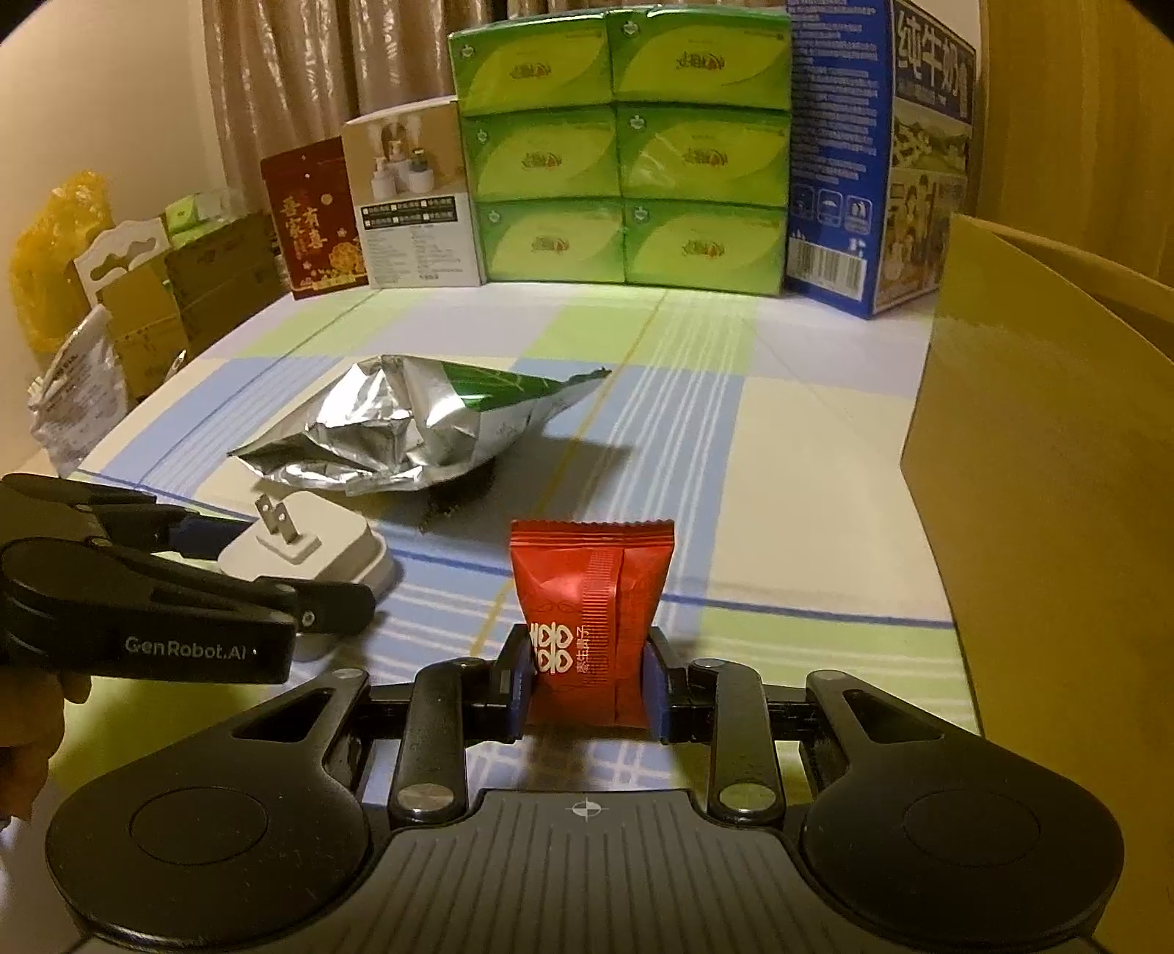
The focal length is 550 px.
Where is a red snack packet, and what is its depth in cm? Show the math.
Pixel: (588, 584)
Edge pixels: (591, 725), (592, 524)
Size in the image = √((592 - 591)² + (725 - 524)²) = 201 px
Actual size ≈ 5.4 cm
Depth = focal length · actual size / size in the image = 550 · 5.4 / 201 = 14.8 cm
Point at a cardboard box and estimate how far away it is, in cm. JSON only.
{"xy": [882, 94], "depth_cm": 26.3}
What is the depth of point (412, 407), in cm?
22.2
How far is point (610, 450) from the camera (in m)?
0.271
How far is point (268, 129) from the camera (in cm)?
122.4
